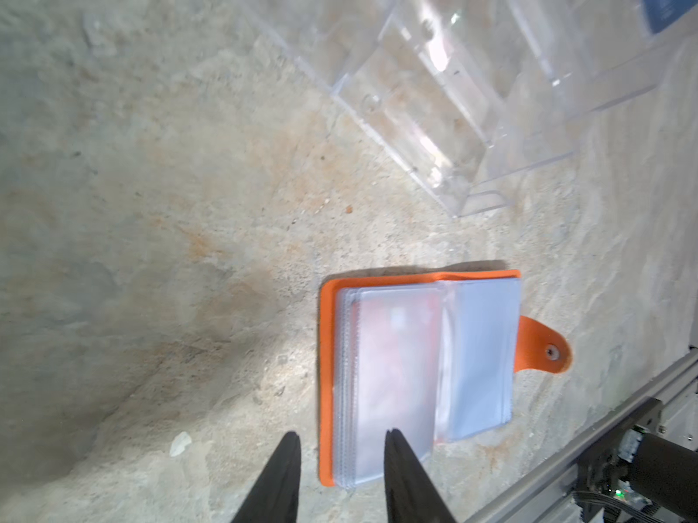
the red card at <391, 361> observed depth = 148mm
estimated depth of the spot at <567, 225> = 249mm
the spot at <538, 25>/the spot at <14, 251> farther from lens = the spot at <538, 25>
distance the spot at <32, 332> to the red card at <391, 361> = 139mm
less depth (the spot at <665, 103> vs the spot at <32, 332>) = the spot at <32, 332>
